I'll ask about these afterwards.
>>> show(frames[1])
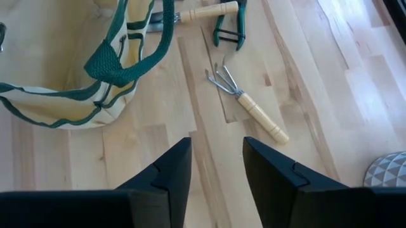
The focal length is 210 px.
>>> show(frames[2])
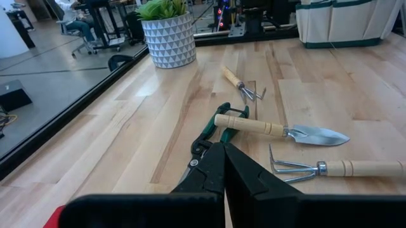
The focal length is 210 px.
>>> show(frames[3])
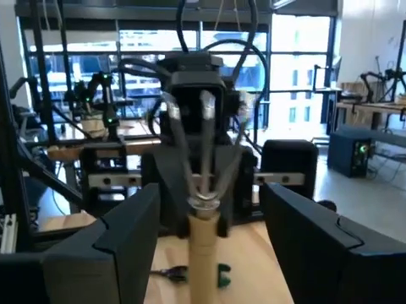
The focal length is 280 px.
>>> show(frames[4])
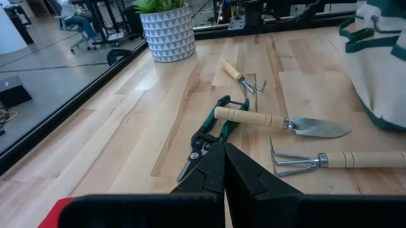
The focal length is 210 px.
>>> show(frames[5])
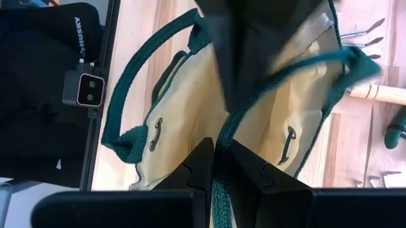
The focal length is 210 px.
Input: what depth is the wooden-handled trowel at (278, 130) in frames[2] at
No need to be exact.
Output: 0.27 m
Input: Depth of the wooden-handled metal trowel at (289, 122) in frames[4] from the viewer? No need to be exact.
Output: 0.27 m
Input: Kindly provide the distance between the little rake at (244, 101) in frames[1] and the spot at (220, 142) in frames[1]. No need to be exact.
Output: 0.07 m
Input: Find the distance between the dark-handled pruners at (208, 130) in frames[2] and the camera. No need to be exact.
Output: 0.30 m
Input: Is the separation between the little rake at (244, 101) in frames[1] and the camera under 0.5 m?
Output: Yes
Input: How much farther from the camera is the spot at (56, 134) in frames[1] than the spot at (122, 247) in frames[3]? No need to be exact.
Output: 0.22 m
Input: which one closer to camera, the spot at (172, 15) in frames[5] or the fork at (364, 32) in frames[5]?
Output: The fork at (364, 32) in frames[5]
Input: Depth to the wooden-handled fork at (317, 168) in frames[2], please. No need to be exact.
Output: 0.23 m
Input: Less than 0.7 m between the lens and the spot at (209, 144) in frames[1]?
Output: Yes
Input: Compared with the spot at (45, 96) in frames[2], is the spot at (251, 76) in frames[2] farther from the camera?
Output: No
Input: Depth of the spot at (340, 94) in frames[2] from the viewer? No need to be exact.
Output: 0.35 m
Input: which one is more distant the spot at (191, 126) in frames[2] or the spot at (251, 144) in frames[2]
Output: The spot at (191, 126) in frames[2]
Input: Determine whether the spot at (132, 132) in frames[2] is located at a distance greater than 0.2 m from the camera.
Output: Yes
